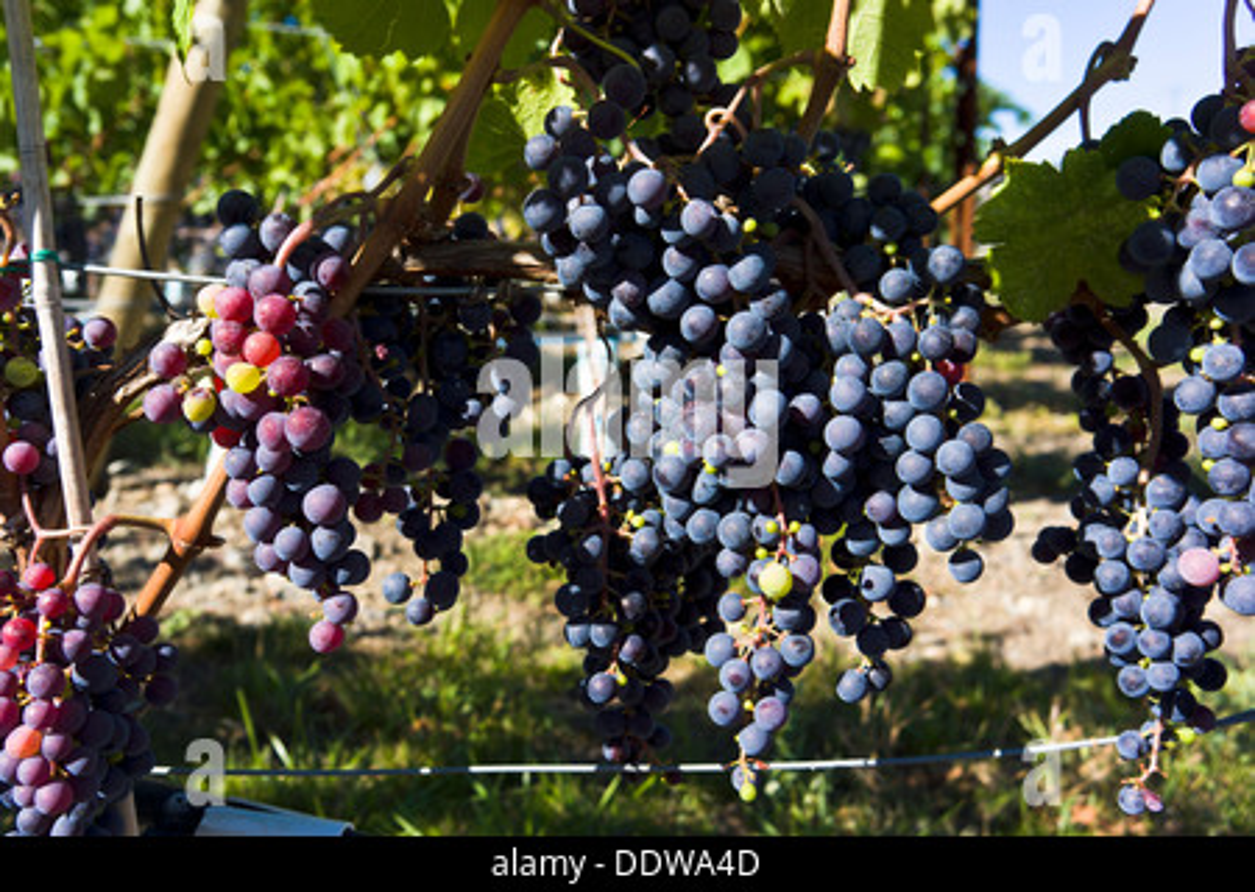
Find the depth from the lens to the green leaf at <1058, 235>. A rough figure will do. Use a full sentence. The distance from the camera to the green leaf at <1058, 235> is 807 millimeters.
